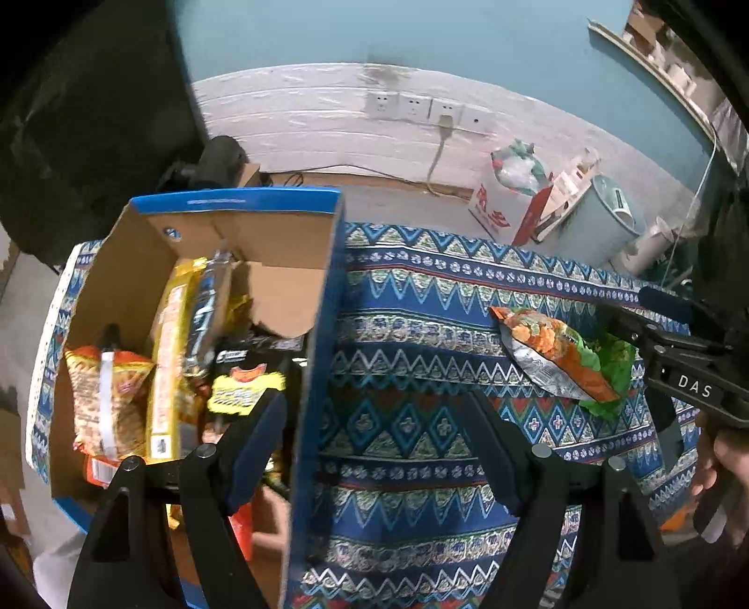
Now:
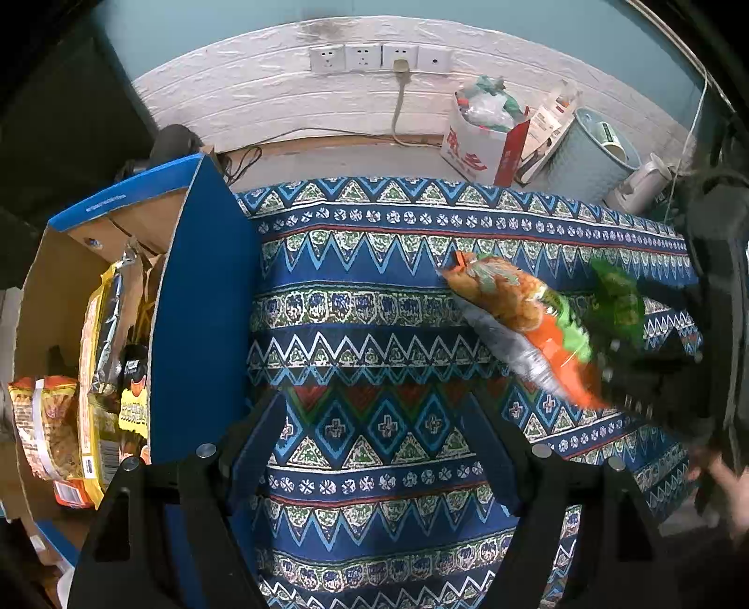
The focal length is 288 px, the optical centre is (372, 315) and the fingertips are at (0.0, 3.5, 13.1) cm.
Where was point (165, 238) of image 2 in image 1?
[257, 248]
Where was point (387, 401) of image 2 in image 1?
[445, 407]
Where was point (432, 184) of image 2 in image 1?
[485, 245]
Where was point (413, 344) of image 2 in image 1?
[465, 366]
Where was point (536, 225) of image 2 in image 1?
[556, 284]
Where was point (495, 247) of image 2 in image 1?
[526, 299]
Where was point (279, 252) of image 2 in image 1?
[365, 281]
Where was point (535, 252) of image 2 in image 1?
[554, 305]
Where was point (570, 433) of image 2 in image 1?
[572, 447]
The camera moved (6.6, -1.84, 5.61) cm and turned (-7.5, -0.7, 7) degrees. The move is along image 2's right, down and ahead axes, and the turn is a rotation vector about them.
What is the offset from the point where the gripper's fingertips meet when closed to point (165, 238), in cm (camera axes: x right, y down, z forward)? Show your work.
Match in image 1: (257, 248)
Lens distortion: too large to triangulate
Estimated depth: about 20.5 cm
Right of the camera: about -18.9 cm
Down from the camera: about -7.0 cm
From the fingertips = (right, down, depth) - fingertips = (-18.9, -7.0, 20.5) - (0.0, 3.5, 13.1) = (-18.9, -10.5, 7.4) cm
Would closing now pinch that exact spot? no
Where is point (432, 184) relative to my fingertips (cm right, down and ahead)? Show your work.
Match in image 1: (485, 245)
Lens distortion: too large to triangulate
Estimated depth: about 23.7 cm
Right of the camera: about 5.4 cm
Down from the camera: about -11.8 cm
From the fingertips = (right, down, depth) - fingertips = (5.4, -11.8, 23.7) - (0.0, 3.5, 13.1) = (5.4, -15.3, 10.6) cm
Would closing now pinch that exact spot? no
